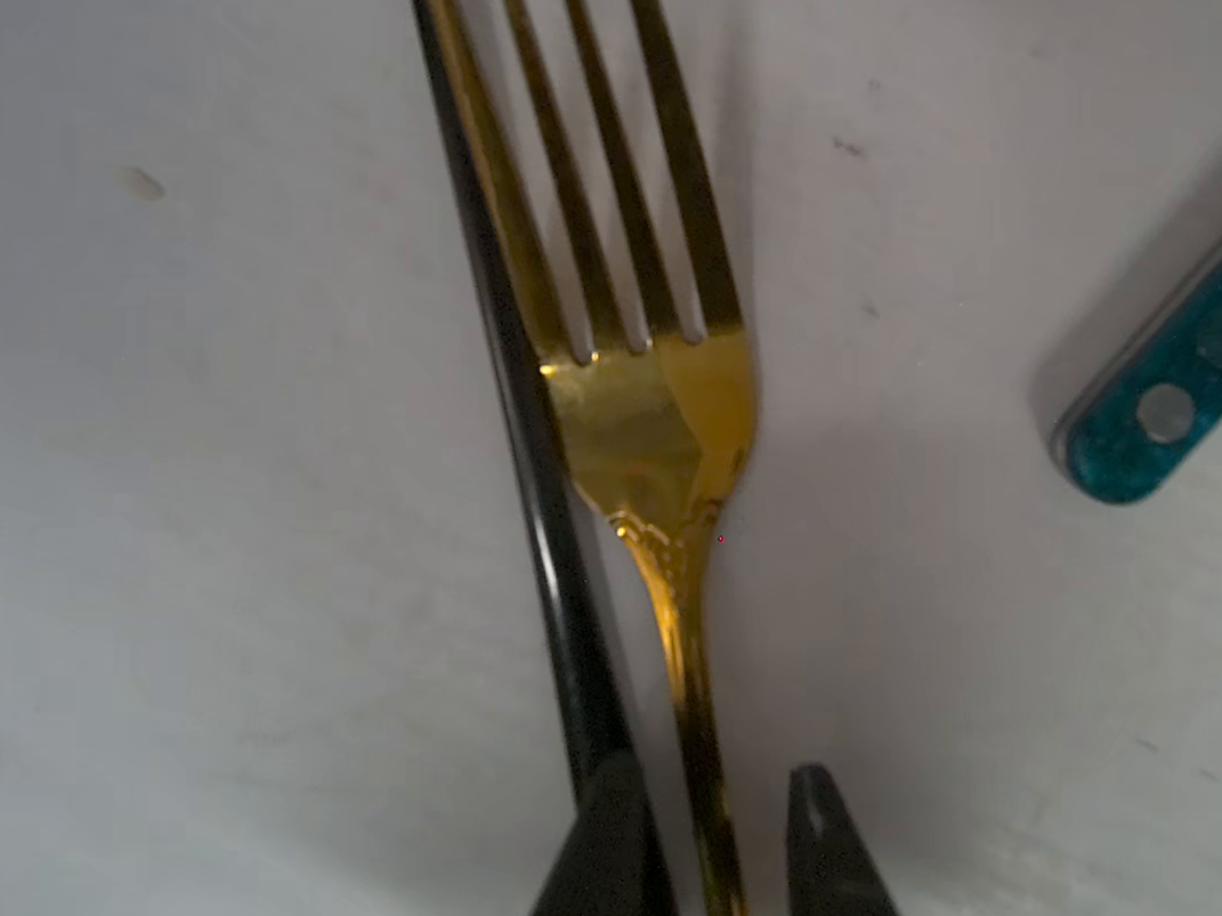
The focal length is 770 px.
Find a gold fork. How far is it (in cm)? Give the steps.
Position in the image: (654, 405)
Edges: (577, 481), (754, 430)
Size in the image = √((754 − 577)² + (481 − 430)²) = 184 px
Physical size ≈ 2.3 cm
Distance from the camera = focal length × physical size / size in the image = 770 × 2.3 / 184 = 9.6 cm
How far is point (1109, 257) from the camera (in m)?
0.10
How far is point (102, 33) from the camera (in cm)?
10.3
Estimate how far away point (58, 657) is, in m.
0.11
